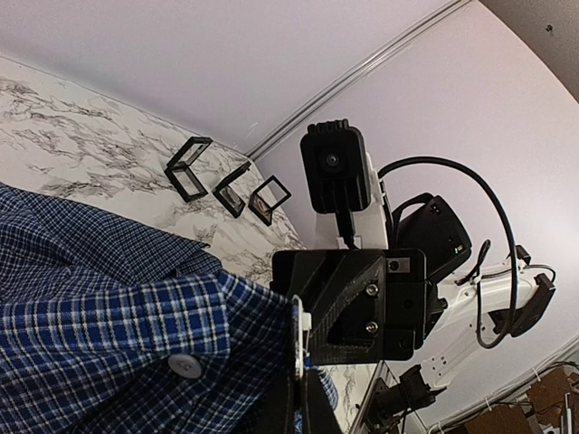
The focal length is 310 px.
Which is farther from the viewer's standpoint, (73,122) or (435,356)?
(435,356)

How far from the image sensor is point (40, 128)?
0.911 feet

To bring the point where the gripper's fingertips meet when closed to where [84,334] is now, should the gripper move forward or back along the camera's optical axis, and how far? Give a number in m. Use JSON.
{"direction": "back", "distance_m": 0.023}

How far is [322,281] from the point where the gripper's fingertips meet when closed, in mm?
72

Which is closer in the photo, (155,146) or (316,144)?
(316,144)

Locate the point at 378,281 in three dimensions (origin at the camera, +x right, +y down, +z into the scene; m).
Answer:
(0.046, 0.033, 0.163)

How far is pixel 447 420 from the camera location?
676mm

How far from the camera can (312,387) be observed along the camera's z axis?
3.07 inches

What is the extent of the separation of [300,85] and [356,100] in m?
0.18

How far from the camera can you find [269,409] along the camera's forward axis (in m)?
0.07

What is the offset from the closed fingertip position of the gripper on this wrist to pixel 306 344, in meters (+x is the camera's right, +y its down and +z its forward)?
(0.003, -0.011, 0.008)

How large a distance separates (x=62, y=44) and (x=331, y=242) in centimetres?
51.0

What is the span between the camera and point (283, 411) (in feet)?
0.22

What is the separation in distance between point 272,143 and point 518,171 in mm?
735

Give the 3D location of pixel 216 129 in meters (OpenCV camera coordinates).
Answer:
(-0.210, -0.247, 0.768)

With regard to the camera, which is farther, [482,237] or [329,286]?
[482,237]

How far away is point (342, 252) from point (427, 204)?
4.53 inches

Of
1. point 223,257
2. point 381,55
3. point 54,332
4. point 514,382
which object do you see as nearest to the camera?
point 54,332

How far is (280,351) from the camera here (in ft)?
0.33

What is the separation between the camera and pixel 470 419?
2.107 feet

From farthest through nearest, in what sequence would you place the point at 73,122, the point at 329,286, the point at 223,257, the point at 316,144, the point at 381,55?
the point at 381,55
the point at 223,257
the point at 73,122
the point at 316,144
the point at 329,286

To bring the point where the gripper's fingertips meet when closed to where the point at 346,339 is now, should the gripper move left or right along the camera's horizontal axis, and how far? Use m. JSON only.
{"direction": "right", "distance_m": 0.027}

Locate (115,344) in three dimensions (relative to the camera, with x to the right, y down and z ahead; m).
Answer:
(-0.053, 0.036, 0.074)

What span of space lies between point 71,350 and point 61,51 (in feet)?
1.70

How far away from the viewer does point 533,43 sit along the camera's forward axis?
0.64 metres

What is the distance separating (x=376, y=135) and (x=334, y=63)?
23.9 cm

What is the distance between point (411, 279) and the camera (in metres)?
0.18
